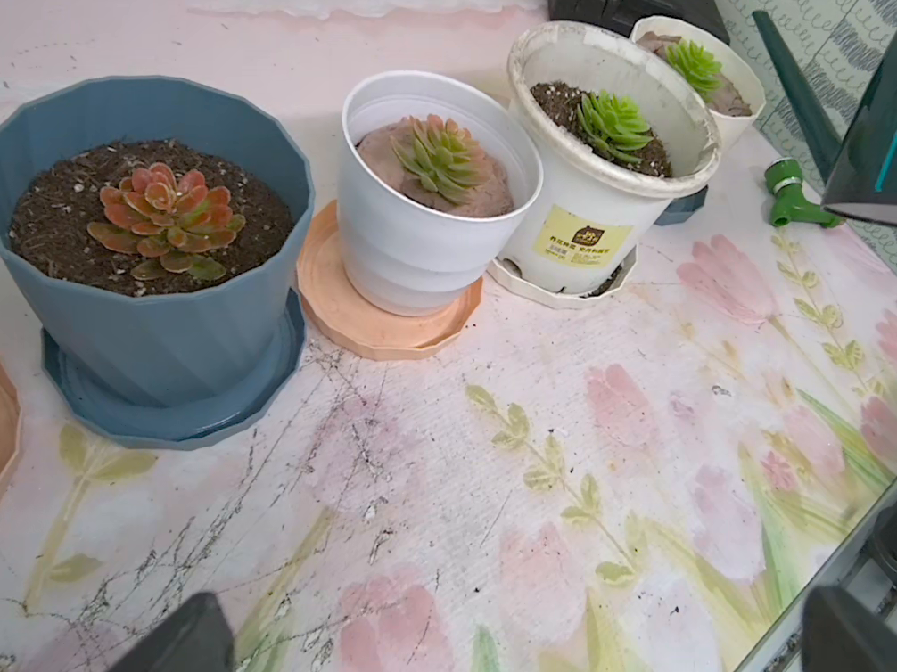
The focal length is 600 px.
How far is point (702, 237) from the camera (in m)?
0.62
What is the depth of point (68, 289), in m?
0.23
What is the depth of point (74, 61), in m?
0.46
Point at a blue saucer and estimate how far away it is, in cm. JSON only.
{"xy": [192, 425], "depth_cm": 33.7}
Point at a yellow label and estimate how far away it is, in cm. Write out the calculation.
Pixel: (578, 243)
Edge pixels: (541, 229), (617, 251)
Size in pixels = sqrt((617 - 541)**2 + (251 - 229)**2) = 79 px
Actual size ~ 6.1 cm
Distance from the camera = focal length * actual size / size in pixels = 600 * 6.1 / 79 = 46.3 cm
